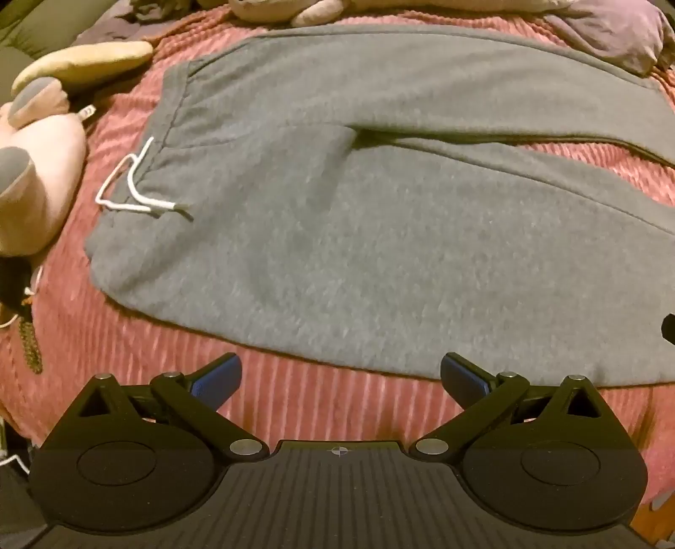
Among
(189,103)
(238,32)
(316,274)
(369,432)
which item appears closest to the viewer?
(369,432)

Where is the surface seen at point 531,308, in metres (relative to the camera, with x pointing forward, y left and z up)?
(0.237, -0.168, -0.026)

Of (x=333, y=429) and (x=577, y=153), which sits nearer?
(x=333, y=429)

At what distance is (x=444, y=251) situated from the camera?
26.3 cm

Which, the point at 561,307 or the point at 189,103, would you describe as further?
the point at 189,103

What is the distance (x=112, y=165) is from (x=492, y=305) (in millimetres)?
483

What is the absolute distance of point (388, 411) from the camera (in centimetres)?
22.4

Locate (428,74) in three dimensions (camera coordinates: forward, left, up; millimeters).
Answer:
(310, -108, 245)

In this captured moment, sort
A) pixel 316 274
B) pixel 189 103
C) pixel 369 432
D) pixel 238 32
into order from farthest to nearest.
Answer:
pixel 238 32
pixel 189 103
pixel 316 274
pixel 369 432

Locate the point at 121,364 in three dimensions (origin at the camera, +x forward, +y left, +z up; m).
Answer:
(0.255, 0.218, -0.085)

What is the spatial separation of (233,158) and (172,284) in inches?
5.13

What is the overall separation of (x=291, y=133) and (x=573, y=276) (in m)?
0.304

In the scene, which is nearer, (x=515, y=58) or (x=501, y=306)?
(x=501, y=306)

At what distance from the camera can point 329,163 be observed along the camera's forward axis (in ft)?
0.896

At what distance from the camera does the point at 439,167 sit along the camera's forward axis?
286mm

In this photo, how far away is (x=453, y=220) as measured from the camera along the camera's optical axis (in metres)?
0.270

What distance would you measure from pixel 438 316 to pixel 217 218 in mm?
208

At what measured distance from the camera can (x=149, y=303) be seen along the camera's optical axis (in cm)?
24.6

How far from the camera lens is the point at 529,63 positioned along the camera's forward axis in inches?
13.42

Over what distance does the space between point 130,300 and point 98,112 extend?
17.15 inches

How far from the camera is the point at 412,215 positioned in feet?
0.901

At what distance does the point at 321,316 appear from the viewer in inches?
9.80

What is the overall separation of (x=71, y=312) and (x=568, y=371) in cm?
52.4
